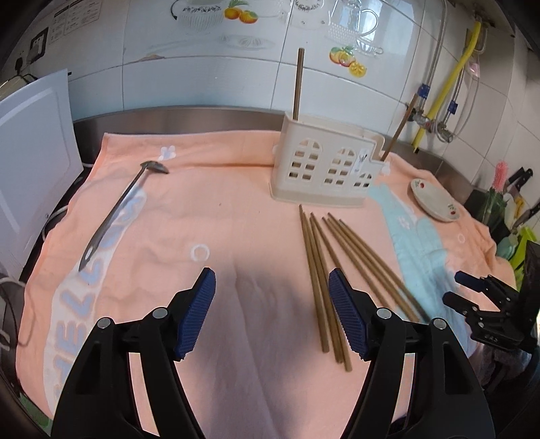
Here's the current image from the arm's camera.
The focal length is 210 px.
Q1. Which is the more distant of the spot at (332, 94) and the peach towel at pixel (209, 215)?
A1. the spot at (332, 94)

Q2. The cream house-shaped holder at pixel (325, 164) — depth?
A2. 318 millimetres

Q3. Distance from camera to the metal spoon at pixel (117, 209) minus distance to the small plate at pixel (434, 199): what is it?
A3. -232 millimetres

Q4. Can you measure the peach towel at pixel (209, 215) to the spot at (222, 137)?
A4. 183 millimetres

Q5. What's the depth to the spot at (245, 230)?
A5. 297 millimetres

